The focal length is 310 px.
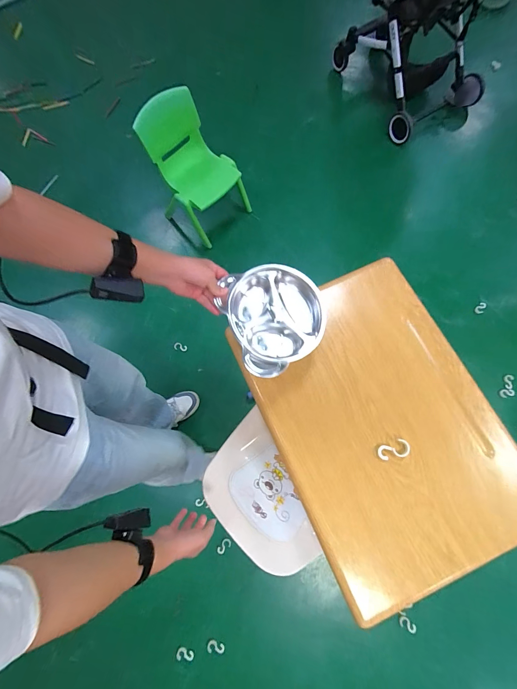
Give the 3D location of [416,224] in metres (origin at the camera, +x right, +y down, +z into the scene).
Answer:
(0.824, -0.628, 1.634)

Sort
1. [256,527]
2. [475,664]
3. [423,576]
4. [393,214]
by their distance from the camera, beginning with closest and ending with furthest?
[423,576] < [256,527] < [475,664] < [393,214]

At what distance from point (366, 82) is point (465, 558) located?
90.79 inches

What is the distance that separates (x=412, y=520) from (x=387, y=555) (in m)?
0.077

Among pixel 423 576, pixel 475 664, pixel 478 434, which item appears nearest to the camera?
pixel 423 576

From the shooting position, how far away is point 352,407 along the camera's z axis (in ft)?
2.036

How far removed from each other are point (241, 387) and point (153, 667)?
108.9 cm

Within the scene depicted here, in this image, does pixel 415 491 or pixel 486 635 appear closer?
pixel 415 491

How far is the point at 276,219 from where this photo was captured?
1650mm

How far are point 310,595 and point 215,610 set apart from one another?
1.292 ft

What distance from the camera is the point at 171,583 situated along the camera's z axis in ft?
4.302

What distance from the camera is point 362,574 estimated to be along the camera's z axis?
54.1cm

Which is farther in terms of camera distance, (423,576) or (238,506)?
(238,506)

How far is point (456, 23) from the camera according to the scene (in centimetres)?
153.5

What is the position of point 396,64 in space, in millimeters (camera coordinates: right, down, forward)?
(690, -1399, 1563)

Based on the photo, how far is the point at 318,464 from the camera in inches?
23.27

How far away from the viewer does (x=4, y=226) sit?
0.353 meters

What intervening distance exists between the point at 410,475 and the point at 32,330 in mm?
723

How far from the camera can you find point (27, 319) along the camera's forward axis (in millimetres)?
546

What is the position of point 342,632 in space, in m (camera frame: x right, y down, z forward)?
(0.314, 1.078, 1.169)

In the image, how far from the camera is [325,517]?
1.855 feet

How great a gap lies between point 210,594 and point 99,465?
107.4 cm

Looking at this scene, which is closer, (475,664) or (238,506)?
(238,506)
